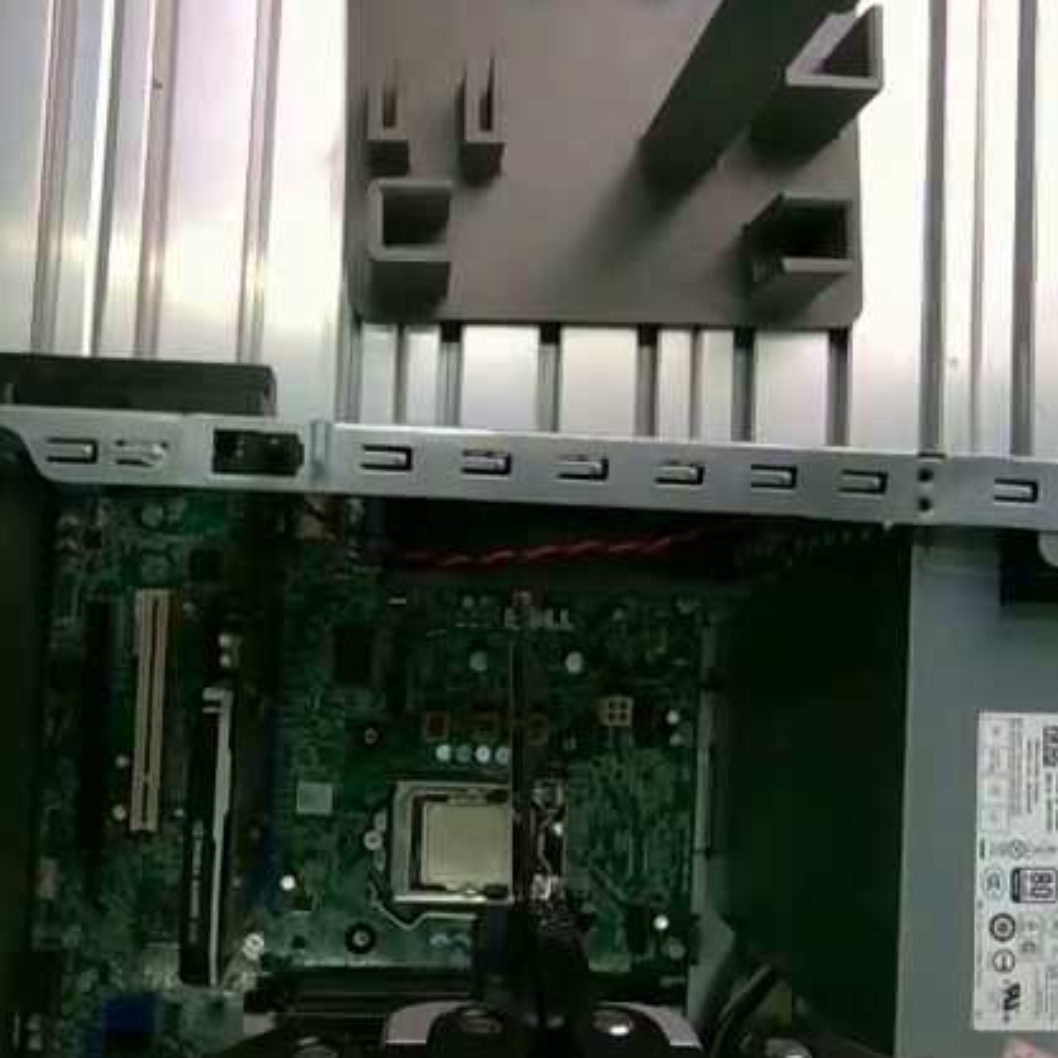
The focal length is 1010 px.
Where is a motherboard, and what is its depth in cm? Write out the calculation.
Pixel: (295, 721)
Edge pixels: (41, 806), (690, 837)
Span in the image = √((690 - 41)² + (837 - 806)²) = 650 px
True span ≈ 24.2 cm
Depth = focal length · true span / span in the image = 1010 · 24.2 / 650 = 37.6 cm
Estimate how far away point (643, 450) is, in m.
0.227
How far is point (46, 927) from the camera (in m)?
0.363
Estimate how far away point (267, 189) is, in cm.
39.5
